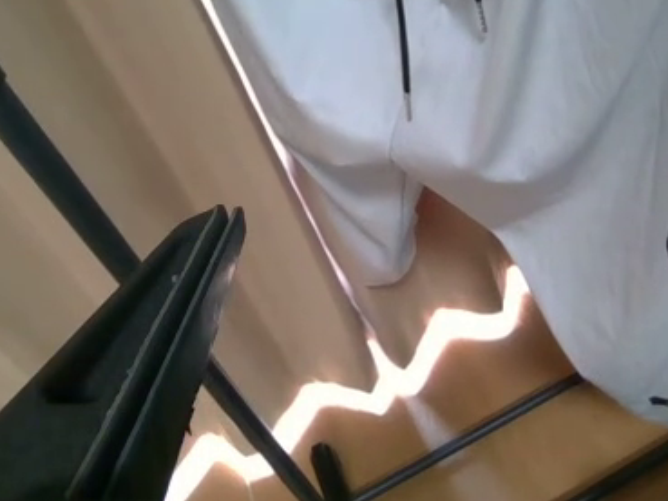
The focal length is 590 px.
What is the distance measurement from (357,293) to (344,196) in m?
0.260

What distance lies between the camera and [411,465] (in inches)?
34.32

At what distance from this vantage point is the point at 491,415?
884 mm

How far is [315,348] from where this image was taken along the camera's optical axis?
88.2cm

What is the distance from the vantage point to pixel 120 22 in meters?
0.575

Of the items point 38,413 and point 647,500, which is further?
point 647,500

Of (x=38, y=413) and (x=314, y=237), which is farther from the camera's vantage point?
(x=314, y=237)

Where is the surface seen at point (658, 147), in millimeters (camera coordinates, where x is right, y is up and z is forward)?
(169, 54, 288)

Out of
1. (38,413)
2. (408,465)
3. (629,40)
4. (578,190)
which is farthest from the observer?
(408,465)

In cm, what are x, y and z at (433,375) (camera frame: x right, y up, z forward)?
(16.7, -20.7, 96.9)

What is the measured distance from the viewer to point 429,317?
95.9 centimetres

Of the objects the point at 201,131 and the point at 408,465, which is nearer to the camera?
the point at 201,131

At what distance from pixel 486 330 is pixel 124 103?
663mm

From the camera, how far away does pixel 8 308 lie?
2.316 feet

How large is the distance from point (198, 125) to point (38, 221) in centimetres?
18.8

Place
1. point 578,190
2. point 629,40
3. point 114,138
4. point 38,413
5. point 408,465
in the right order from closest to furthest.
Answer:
point 38,413, point 629,40, point 578,190, point 114,138, point 408,465

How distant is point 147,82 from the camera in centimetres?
61.2

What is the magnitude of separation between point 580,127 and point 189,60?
16.94 inches

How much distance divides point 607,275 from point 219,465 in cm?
76.2

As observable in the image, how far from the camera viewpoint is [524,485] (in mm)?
799

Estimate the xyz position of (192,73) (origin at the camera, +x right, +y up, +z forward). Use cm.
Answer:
(-13.9, 17.9, 61.5)

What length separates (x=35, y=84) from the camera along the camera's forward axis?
590 mm

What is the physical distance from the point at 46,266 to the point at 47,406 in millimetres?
627
